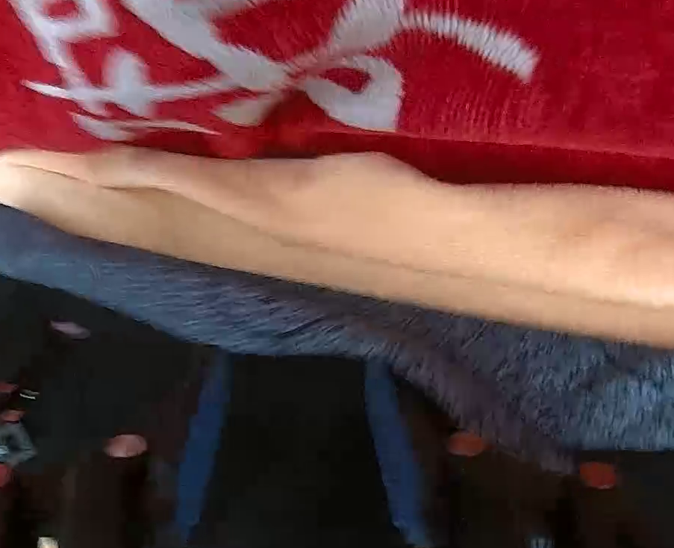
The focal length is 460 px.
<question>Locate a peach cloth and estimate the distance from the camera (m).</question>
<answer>(454, 219), 0.128 meters</answer>
